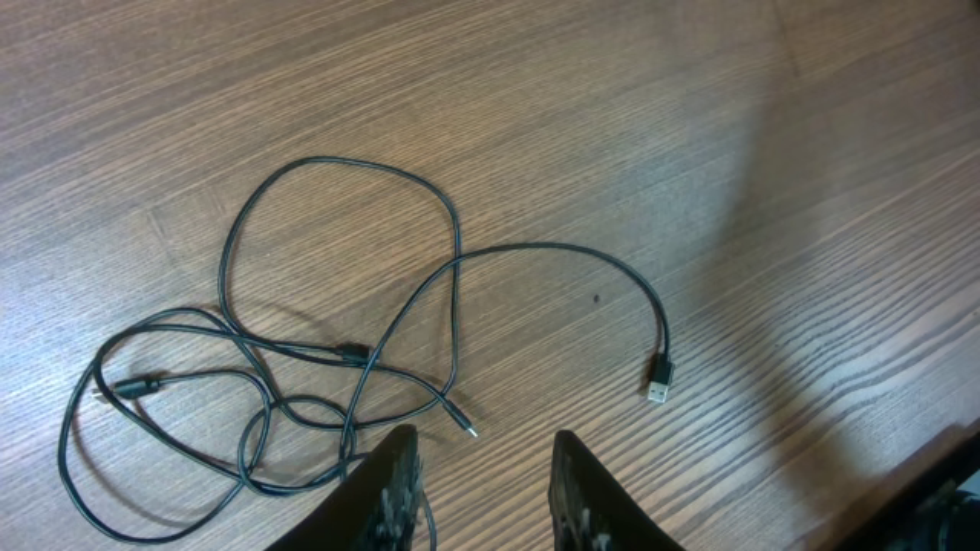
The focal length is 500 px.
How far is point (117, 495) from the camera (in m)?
0.280
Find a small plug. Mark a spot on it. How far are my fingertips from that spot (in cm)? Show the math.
Where the fingertips would meet: pixel (485, 452), depth: about 9.5 cm
Small plug: pixel (662, 369), depth: about 35.7 cm
Ahead = object depth - fingertip depth = 35.7 - 9.5 = 26.2 cm
Right of the fingertips: about 12.4 cm
Down from the fingertips: about 3.3 cm
Distance = sqrt(ahead^2 + right^2 + down^2) = sqrt(26.2^2 + 12.4^2 + 3.3^2) = 29.2 cm
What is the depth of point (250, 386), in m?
0.298
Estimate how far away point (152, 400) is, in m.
0.286
